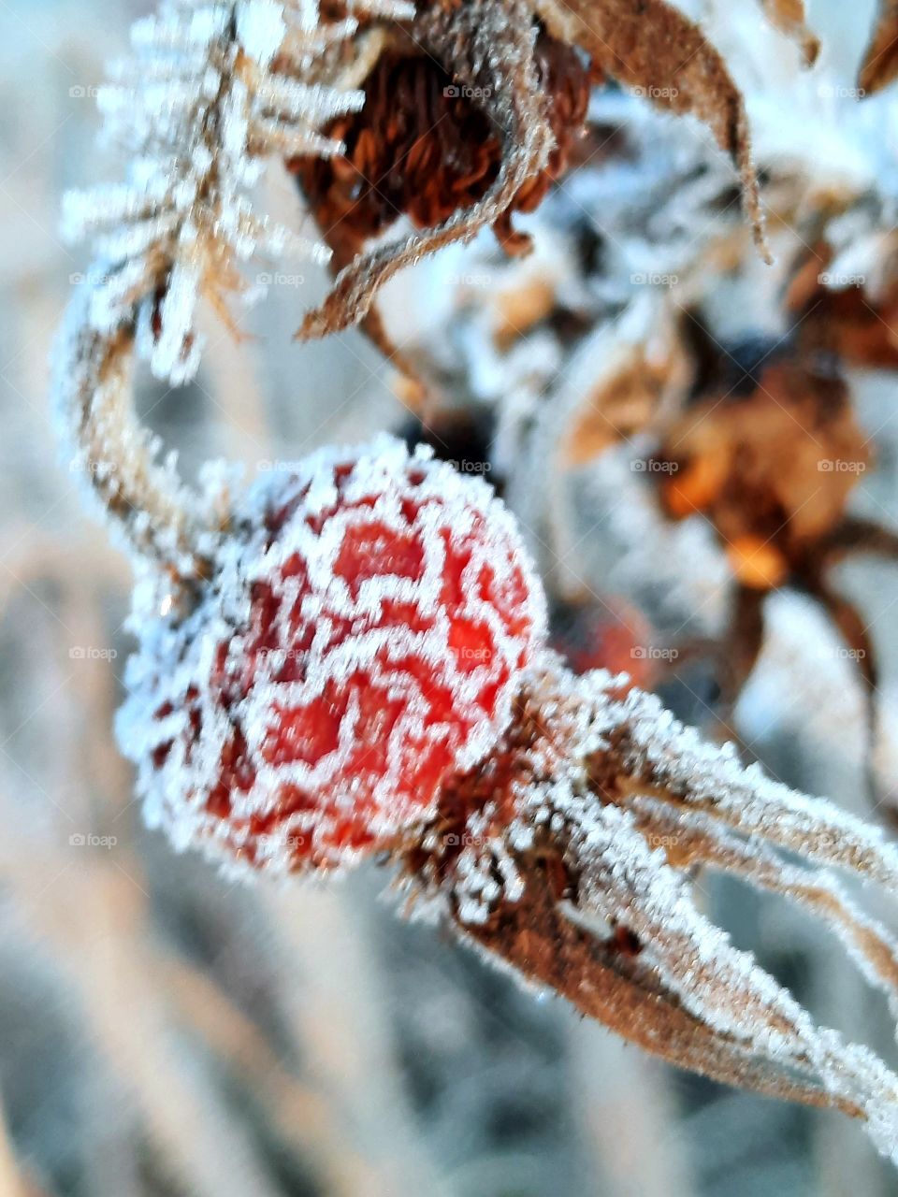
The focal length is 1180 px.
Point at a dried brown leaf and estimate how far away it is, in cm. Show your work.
Location: (629, 999)
Opposite edges: (456, 923), (859, 1114)
Size in pixels = sqrt((859 - 456)^2 + (1114 - 923)^2) = 446 px
True size: about 1.7 cm
Distance = focal length * true size / size in pixels = 1180 * 1.7 / 446 = 4.5 cm
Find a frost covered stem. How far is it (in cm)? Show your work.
Location: (120, 444)
Opposite edges: (69, 308), (182, 581)
Size in pixels = sqrt((182 - 69)^2 + (581 - 308)^2) = 295 px
True size: about 1.1 cm
Distance = focal length * true size / size in pixels = 1180 * 1.1 / 295 = 4.4 cm
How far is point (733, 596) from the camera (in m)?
0.048
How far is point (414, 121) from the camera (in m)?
0.044
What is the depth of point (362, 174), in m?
0.045
